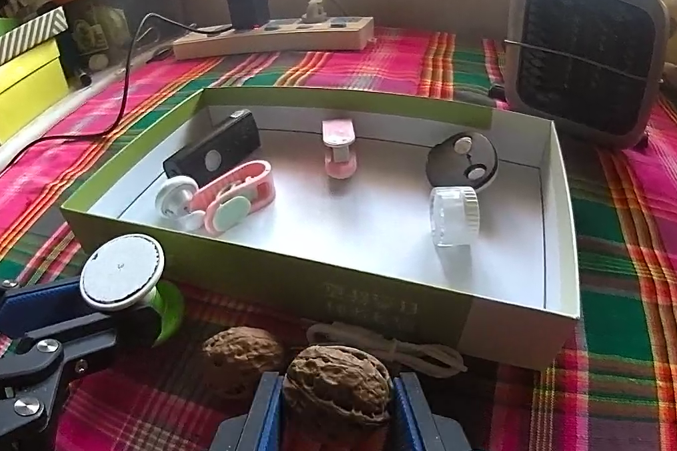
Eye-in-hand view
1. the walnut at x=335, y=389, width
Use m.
Around 0.029 m.
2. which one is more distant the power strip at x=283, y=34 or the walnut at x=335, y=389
The power strip.
